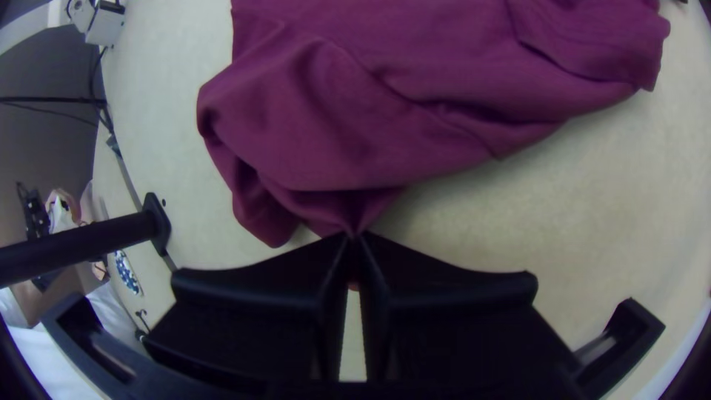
Distance (the surface at x=281, y=227, the surface at x=387, y=144): 7 cm
sensor-to-surface at x=574, y=196 distance: 9 cm
the maroon cloth @ x=334, y=119 range from camera: 9 cm
depth reading for the surface at x=319, y=264: 6 cm
